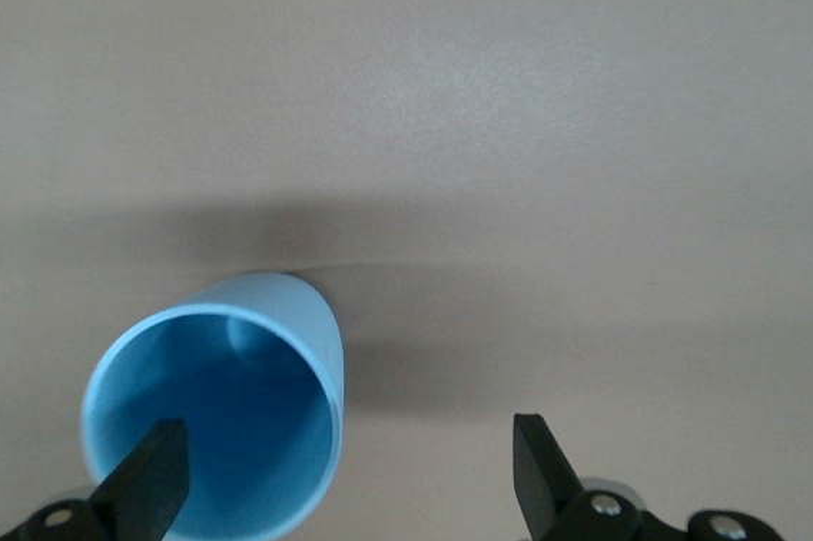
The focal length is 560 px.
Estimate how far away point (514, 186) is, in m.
0.255
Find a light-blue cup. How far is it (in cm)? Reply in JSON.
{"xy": [242, 359], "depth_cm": 26.6}
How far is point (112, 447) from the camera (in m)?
0.179
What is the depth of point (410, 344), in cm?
26.5
